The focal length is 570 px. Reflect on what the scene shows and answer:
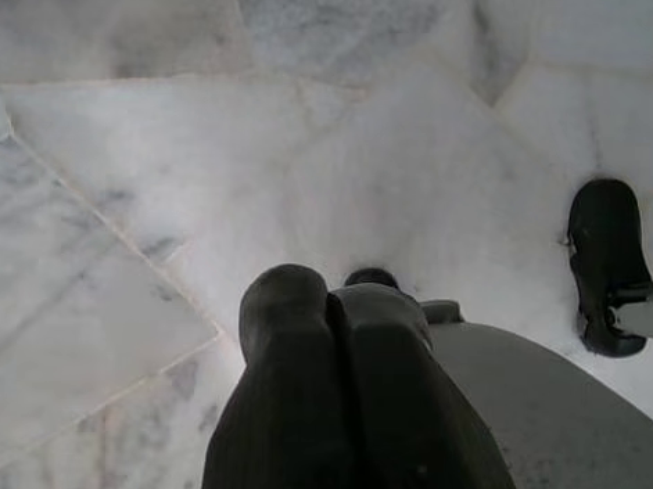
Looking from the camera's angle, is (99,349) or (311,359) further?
(99,349)

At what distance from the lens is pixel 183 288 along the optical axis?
24.50 inches

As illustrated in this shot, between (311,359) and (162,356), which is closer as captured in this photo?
(311,359)

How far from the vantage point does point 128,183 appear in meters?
0.599

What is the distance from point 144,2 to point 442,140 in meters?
0.336

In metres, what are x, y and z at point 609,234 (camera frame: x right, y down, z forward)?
(0.284, -0.009, 0.588)

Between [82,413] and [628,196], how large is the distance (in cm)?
65.4

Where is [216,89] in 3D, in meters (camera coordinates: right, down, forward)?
(-0.114, -0.161, 0.588)

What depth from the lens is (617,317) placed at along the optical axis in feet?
1.808

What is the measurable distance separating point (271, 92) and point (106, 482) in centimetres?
50.2

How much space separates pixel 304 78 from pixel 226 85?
0.081m

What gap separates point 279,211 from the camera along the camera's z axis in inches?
24.12

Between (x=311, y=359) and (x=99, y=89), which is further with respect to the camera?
(x=99, y=89)

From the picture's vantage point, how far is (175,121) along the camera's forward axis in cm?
59.1

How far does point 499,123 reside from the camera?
60.5 cm

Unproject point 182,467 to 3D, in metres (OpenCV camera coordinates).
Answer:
(-0.174, 0.270, 0.657)

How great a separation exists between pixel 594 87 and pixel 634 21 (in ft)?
0.232

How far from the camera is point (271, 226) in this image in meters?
0.615

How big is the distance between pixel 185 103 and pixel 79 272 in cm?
22.2

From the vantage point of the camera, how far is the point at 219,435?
6.9cm

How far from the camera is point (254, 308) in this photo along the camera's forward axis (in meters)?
0.091
